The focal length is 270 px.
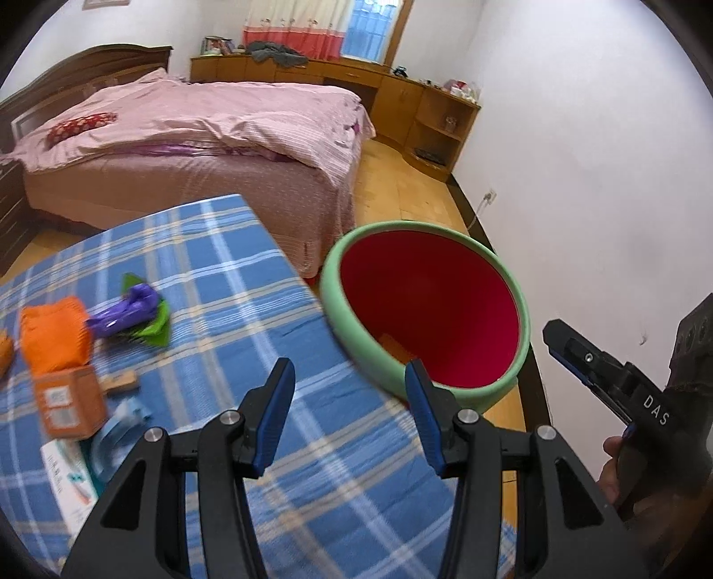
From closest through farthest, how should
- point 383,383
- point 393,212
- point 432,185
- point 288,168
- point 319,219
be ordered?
1. point 383,383
2. point 288,168
3. point 319,219
4. point 393,212
5. point 432,185

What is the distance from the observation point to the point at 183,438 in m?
0.066

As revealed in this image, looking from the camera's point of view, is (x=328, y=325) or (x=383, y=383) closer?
(x=383, y=383)

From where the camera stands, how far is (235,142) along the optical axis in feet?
2.093

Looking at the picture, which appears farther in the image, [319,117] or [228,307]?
[319,117]

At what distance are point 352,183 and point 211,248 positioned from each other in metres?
0.632

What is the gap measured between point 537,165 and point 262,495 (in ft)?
5.028

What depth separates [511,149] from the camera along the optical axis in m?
1.263

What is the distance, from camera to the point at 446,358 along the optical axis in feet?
1.400

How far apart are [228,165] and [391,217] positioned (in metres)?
1.051

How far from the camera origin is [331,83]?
7.505 ft

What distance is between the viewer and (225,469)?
0.175 ft

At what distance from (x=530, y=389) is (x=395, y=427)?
97.6 centimetres

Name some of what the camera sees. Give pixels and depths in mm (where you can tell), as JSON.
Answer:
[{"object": "blue plaid tablecloth", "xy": [249, 338], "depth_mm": 216}, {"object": "green wrapper", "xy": [158, 327], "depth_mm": 179}, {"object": "orange wrapper", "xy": [53, 338]}, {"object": "purple bag", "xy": [122, 311], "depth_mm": 165}, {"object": "orange box", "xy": [71, 398]}, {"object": "red bin", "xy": [428, 311], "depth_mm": 433}]

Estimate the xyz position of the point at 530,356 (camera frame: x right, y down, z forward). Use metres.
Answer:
(0.713, 0.249, 0.920)

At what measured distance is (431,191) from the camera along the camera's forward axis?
6.594 feet

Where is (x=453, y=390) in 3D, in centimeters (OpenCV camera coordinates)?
(8.1, 7.8, 20.2)

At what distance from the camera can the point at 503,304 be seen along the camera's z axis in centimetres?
31.8
